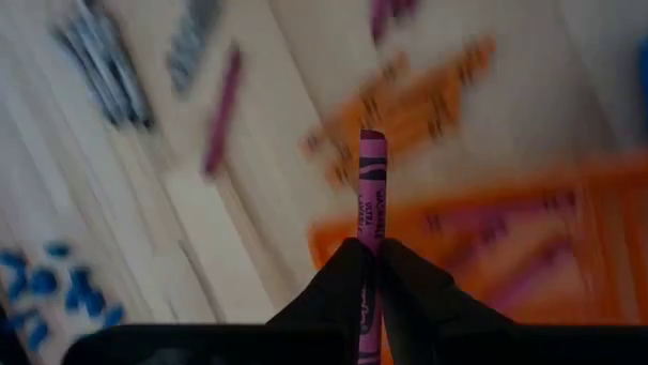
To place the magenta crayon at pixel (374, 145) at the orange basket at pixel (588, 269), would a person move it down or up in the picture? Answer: down
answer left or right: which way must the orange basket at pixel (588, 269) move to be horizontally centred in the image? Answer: left
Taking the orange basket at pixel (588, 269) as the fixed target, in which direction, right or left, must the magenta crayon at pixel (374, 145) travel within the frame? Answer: right
